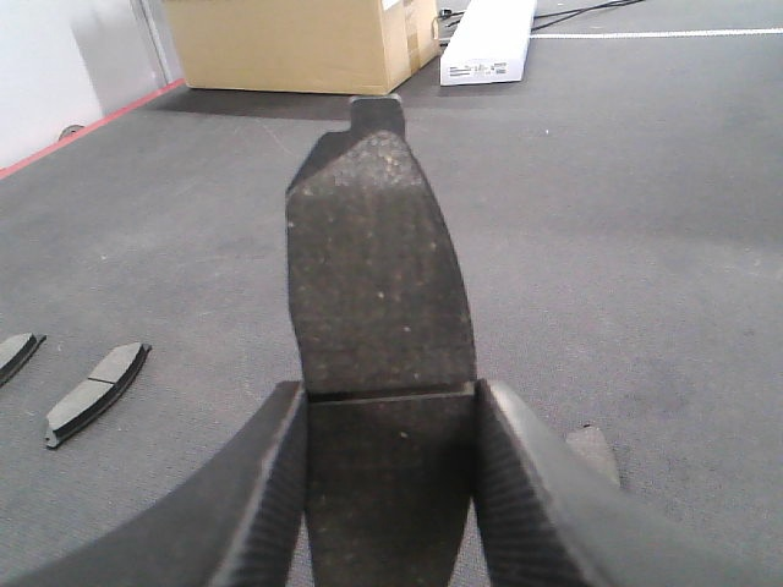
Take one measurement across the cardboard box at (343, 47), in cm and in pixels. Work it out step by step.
Physical span ≈ 51.0 cm
Edges: (176, 47), (438, 47)
Span in the image = 438 - 176 = 262 px
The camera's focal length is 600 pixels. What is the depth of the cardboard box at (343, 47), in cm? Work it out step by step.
Depth = focal length · physical span / span in the image = 600 · 51.0 / 262 = 116.8 cm
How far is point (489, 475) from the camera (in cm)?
10.7
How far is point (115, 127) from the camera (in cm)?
109.2
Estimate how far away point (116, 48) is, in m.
1.204
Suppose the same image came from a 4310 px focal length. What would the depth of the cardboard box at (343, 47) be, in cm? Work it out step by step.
Depth = focal length · physical span / span in the image = 4310 · 51.0 / 262 = 839.0 cm
